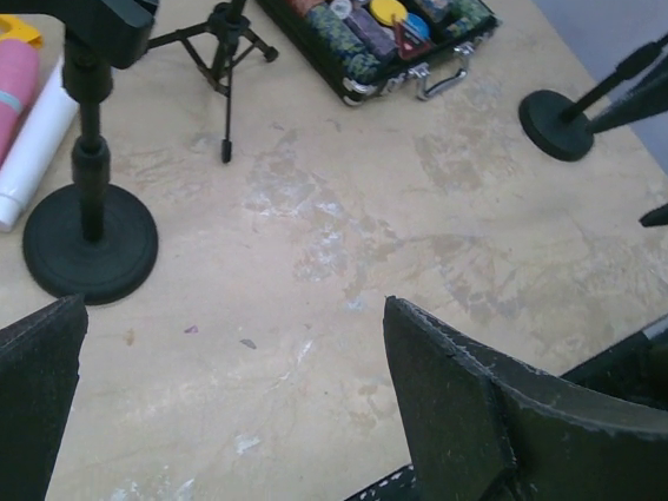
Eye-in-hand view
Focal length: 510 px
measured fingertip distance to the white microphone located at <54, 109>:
0.364 meters
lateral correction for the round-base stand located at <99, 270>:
left
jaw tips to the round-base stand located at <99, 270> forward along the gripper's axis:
0.162 meters
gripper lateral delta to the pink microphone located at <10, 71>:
0.211 meters left
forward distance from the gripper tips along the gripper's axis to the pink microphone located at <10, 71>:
0.310 meters
